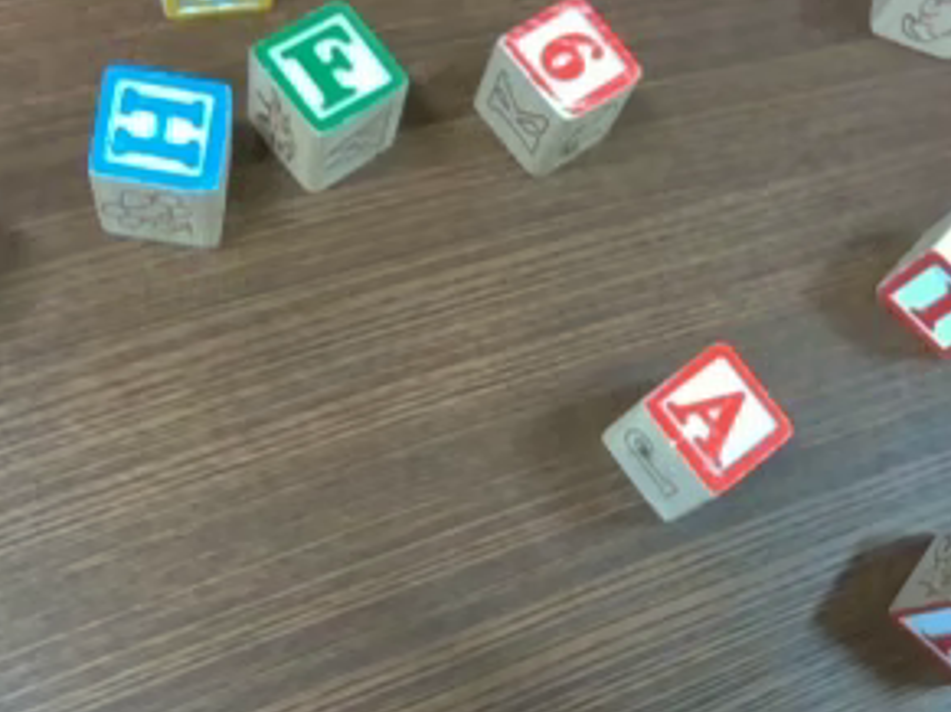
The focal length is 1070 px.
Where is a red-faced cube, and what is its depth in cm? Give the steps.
Position in the image: (560, 73)
Edges: (497, 131), (614, 36)
Size in the image = √((614 - 497)² + (131 - 36)²) = 151 px
Physical size ≈ 3.9 cm
Depth = focal length · physical size / size in the image = 1070 · 3.9 / 151 = 27.6 cm
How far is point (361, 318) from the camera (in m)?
0.276
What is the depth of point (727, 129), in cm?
31.6
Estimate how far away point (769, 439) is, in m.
0.257
